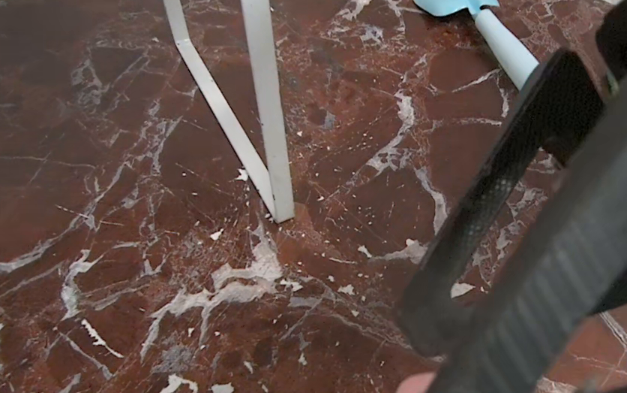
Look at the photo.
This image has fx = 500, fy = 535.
Measure how far pixel x=7, y=231 and pixel x=457, y=160 are from each other.
(1) 11.1 inches
(2) 5.4 inches
(3) 2.6 inches
(1) 11.1 inches
Guess how far pixel x=113, y=391 is from the lens.
(1) 4.1 inches
(2) 6.6 inches
(3) 10.6 inches
(3) 10.6 inches
In three-dimensional space, how far apart are pixel x=113, y=391 and pixel x=15, y=157?
(1) 7.1 inches
(2) 4.4 inches
(1) 7.1 inches
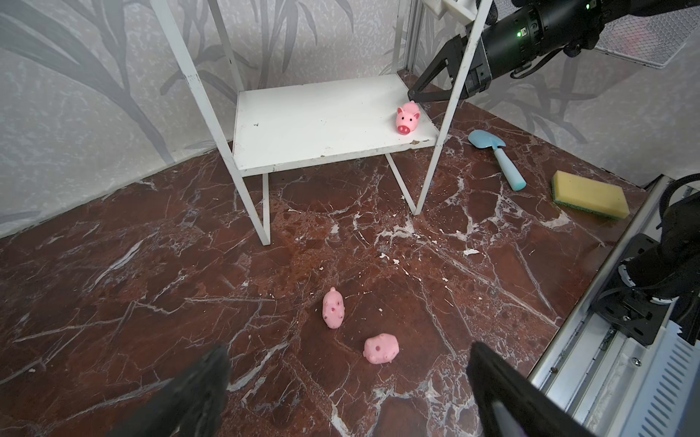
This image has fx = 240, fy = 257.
Measure how far the shelf pig at x=407, y=117 and the white two-tier shelf at x=322, y=121 are from each other.
(1) 8.0 inches
(2) 20.7 inches
(3) 5.0 inches
(4) 12.9 inches
(3) 5.0 inches
Guess how far pixel x=608, y=376 is from the lens.
(1) 12.5 inches
(2) 22.4 inches
(3) 7.0 inches
(1) 12.5 inches
In three-dimensional space, how far apart are pixel x=608, y=376 and pixel x=120, y=362?
(1) 41.3 inches
(2) 66.9 inches
(3) 108.5 inches
(4) 25.5 inches
(4) 25.5 inches
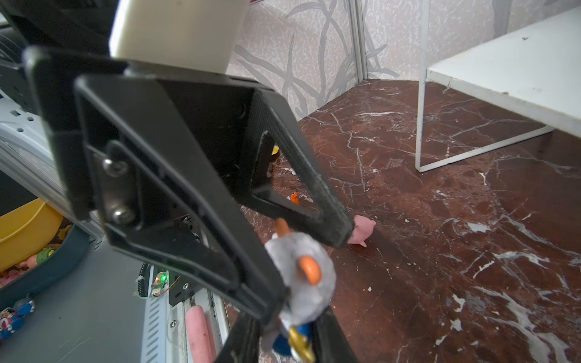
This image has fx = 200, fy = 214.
Measure how far the figurine at x=299, y=276 and pixel x=162, y=294 are from each other.
(1) 15.7 inches
(2) 38.8 inches
(3) 24.6 inches
(1) 15.7 inches
Guess how far pixel x=126, y=291 is from the lens.
(1) 34.1 inches
(2) 15.9 inches
(3) 7.4 inches
(2) 15.9 inches
In three-dimensional space, how far apart are pixel x=126, y=291 and pixel x=503, y=121?
(1) 55.8 inches
(2) 30.7 inches
(2) 30.7 inches
